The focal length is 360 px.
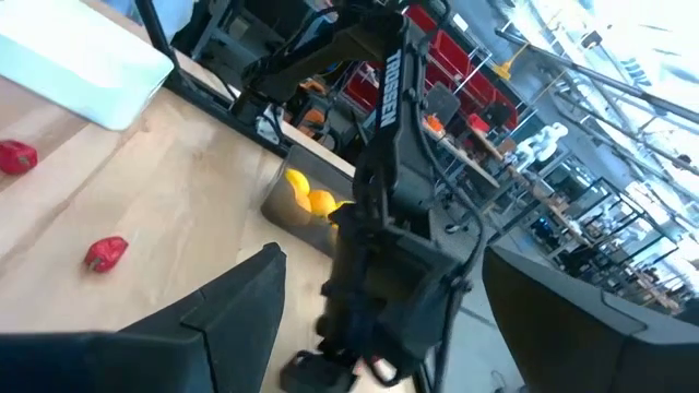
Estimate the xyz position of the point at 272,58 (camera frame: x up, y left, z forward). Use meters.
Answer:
(0.242, 0.137, 0.609)

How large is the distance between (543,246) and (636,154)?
1766 mm

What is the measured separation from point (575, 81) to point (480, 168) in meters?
2.474

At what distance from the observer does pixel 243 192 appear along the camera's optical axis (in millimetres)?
575

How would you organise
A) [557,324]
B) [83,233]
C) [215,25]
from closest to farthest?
1. [557,324]
2. [83,233]
3. [215,25]

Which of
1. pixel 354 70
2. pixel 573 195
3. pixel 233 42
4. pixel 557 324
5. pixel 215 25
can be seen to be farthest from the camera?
pixel 573 195

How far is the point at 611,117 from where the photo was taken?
4974 mm

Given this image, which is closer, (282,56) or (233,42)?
(282,56)

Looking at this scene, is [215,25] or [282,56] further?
[215,25]

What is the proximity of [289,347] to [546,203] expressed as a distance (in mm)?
4880

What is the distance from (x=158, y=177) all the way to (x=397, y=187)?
13.40 inches

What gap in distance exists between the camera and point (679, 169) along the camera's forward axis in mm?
4588

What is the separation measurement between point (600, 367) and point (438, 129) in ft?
12.273

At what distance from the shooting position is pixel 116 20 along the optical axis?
0.681 meters

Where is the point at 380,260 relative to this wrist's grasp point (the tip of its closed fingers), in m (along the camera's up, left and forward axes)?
(-0.034, -0.014, 0.190)

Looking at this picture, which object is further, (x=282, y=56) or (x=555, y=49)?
(x=555, y=49)

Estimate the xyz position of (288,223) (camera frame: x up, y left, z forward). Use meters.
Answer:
(-0.040, 0.102, 0.572)

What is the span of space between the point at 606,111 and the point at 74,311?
623.5 cm

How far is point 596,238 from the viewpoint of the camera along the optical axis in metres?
5.034

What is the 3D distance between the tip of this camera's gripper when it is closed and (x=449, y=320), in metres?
0.209

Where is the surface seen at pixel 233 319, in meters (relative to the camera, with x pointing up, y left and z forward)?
(-0.023, 0.022, 0.066)

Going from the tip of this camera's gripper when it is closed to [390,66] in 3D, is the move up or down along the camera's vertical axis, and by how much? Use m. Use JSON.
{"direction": "up", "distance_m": 0.161}

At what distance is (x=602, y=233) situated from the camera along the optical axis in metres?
5.011

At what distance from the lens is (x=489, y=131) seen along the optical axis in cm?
436.3

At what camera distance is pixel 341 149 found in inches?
96.40

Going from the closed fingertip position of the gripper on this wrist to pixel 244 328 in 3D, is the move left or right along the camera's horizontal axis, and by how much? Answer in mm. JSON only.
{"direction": "left", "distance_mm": 32}

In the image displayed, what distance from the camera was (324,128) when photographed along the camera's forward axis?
2.336 meters
